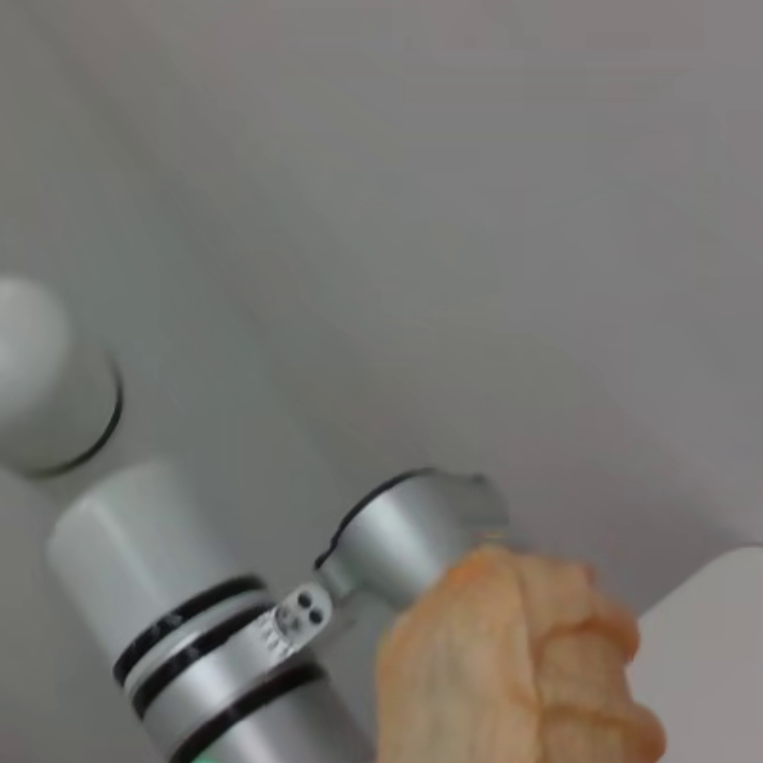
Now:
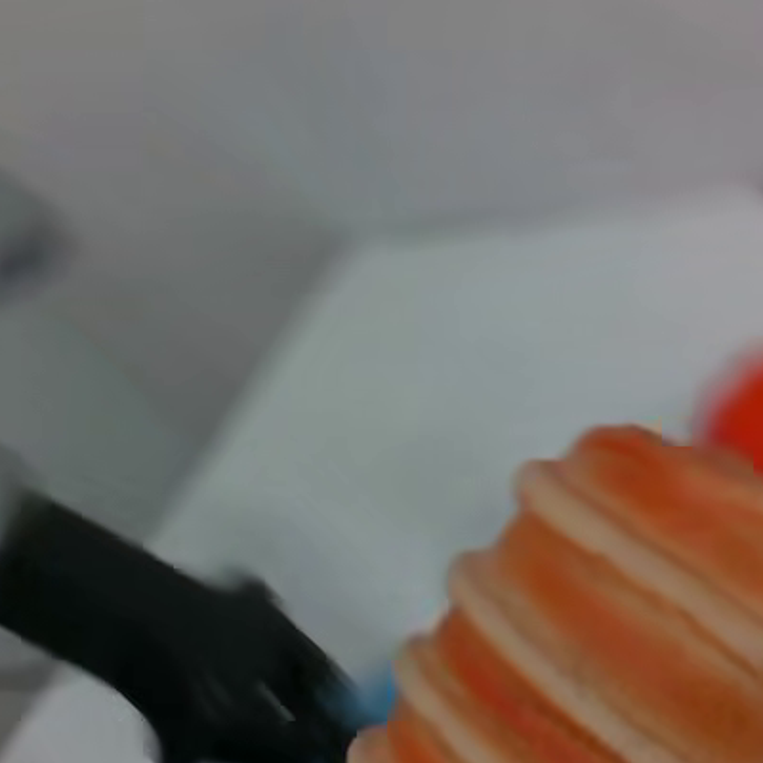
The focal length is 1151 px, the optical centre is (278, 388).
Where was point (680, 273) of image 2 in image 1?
out of view
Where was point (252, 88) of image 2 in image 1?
[649, 329]
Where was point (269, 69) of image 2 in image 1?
[675, 315]
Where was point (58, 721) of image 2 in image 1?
out of view
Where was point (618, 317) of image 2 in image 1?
out of view
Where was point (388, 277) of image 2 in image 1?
[747, 557]
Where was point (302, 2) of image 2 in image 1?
[734, 257]
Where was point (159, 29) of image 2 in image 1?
[565, 253]
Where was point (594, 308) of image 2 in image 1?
out of view
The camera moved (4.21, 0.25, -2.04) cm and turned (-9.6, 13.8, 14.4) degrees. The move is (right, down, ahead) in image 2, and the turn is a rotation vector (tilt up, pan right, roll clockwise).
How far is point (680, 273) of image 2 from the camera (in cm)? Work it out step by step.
Match in image 1: out of view, so can't triangulate
Depth ≈ 62.3 cm
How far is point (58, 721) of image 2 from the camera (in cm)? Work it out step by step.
Match in image 1: out of view, so can't triangulate
Depth ≈ 80.0 cm
